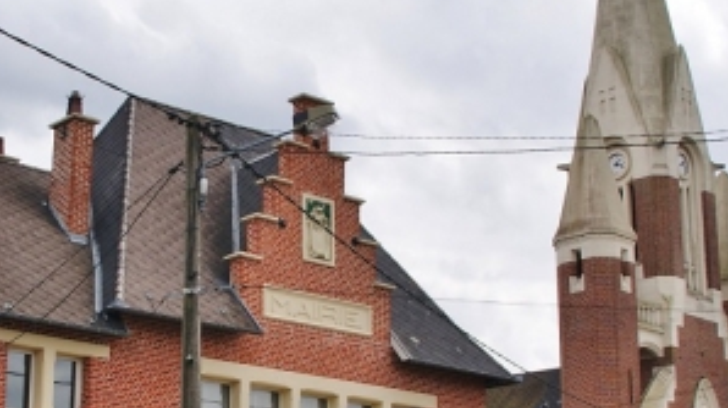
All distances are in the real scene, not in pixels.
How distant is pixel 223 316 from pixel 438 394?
6.02m

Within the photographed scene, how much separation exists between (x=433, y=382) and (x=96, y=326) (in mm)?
8684

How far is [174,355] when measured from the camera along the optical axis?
25.5m

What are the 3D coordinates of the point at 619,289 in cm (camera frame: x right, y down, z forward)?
(784, 267, 4664)

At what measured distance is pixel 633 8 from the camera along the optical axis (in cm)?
5311

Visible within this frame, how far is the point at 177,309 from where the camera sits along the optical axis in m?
25.3

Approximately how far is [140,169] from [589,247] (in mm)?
22296

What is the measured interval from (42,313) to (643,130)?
31.2m

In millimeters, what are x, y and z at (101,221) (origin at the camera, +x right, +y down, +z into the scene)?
(-4814, 305, 26934)

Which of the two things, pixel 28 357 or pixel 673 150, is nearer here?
pixel 28 357

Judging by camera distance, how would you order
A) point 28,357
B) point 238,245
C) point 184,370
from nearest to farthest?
point 184,370, point 28,357, point 238,245

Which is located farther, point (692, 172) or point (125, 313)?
point (692, 172)

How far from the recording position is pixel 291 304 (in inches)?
1091

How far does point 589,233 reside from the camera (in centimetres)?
4730

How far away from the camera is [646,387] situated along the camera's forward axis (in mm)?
48777

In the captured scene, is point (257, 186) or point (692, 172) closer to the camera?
point (257, 186)

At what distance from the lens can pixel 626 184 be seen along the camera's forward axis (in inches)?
2019

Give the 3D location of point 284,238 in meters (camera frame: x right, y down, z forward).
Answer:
(-1.50, 0.65, 27.97)

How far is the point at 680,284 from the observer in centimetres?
4999

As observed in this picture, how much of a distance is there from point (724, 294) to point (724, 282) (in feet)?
1.47

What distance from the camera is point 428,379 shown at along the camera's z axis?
98.6ft

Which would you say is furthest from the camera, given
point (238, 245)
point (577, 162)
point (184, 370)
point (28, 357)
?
point (577, 162)

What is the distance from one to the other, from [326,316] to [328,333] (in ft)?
1.08
